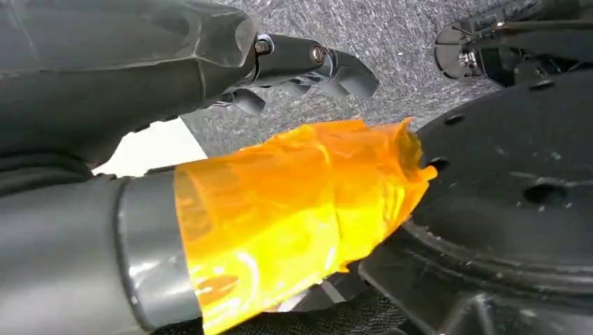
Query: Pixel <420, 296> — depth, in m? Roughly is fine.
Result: 0.08 metres
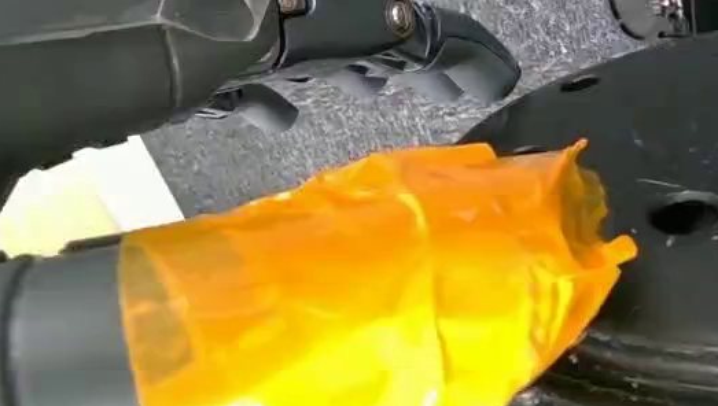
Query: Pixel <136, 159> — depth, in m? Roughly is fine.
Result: 1.08 metres
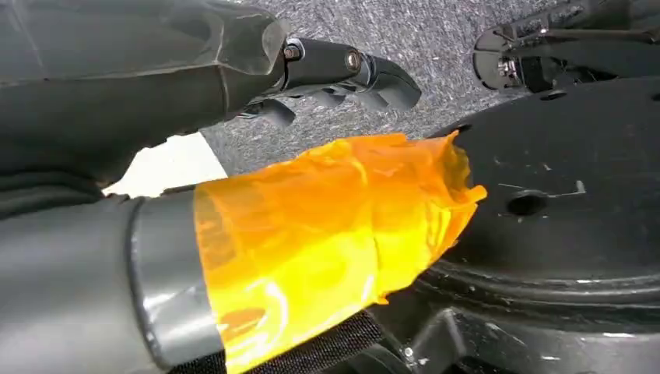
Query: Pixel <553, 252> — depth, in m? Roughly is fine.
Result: 0.07 metres
